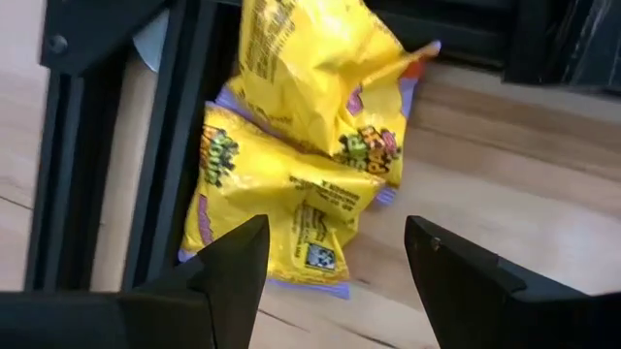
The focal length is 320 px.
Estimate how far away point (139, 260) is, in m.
0.136
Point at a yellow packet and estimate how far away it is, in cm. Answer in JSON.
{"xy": [326, 64], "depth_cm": 9.3}
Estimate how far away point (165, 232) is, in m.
0.131
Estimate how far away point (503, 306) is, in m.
0.061
